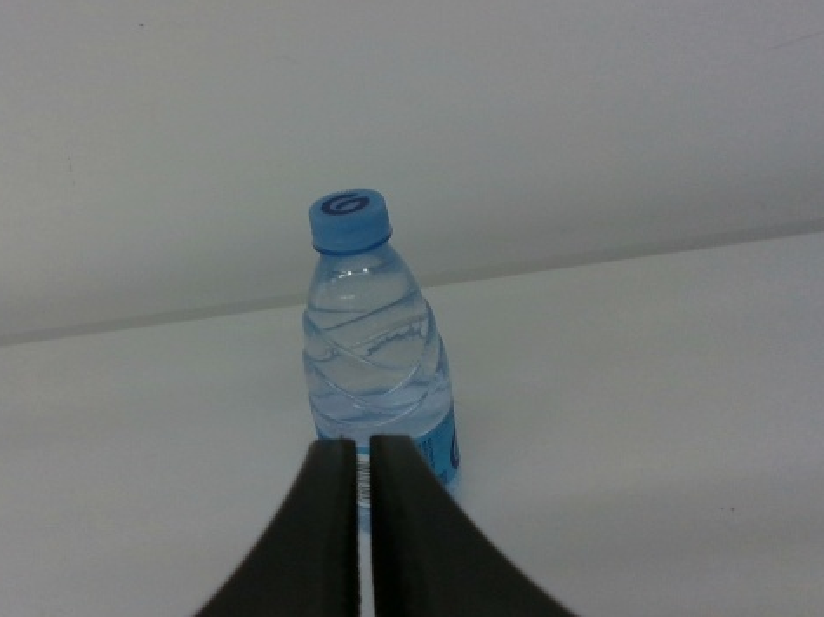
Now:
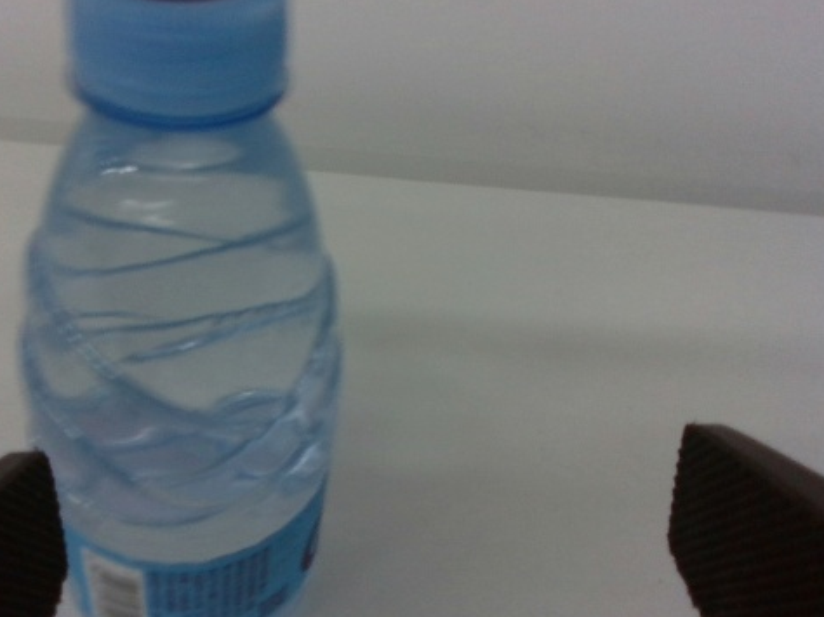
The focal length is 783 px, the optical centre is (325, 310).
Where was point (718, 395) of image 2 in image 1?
[700, 364]
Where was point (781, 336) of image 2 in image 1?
[743, 322]
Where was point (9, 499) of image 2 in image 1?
on the gripper
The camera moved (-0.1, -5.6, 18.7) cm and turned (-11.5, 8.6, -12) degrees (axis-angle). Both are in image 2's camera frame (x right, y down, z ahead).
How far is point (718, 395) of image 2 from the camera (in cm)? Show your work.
In image 1: (700, 364)
Lens distortion: small
With the camera's turn undone = (700, 364) rotated by (11.5, -8.6, 12) degrees = (562, 269)
Parallax in x = 562 - 718 = -156 px
Pixels from centre = 562 - 325 = 237 px
Depth = (focal length * move right - pixels from centre * move ahead) / parallax = (783 * (-0.1) - 237 * 18.7) / (-156) = (-78.3 - 4431.9) / (-156) = -4510.2 / (-156) = 28.9 cm
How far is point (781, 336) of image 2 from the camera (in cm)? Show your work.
In image 1: (743, 322)
Lens distortion: small
With the camera's turn undone = (743, 322) rotated by (11.5, -8.6, 12) degrees = (610, 239)
Parallax in x = 610 - 781 = -171 px
Pixels from centre = 610 - 325 = 285 px
Depth = (focal length * move right - pixels from centre * move ahead) / parallax = (783 * (-0.1) - 285 * 18.7) / (-171) = (-78.3 - 5329.5) / (-171) = -5407.8 / (-171) = 31.6 cm
